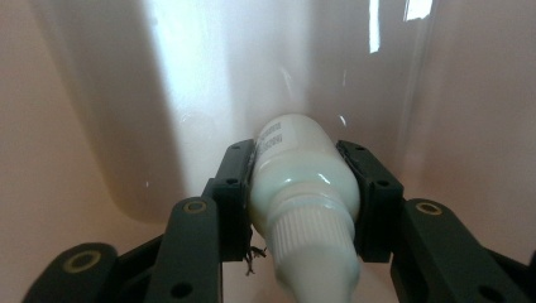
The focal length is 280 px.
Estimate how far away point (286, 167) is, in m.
0.075
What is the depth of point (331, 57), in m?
0.110
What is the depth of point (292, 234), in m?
0.062
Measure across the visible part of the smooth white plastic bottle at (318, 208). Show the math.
Real span ≈ 3.1 cm
Opposite edges: (249, 208), (358, 208)
Span in pixels = 358 - 249 = 109 px
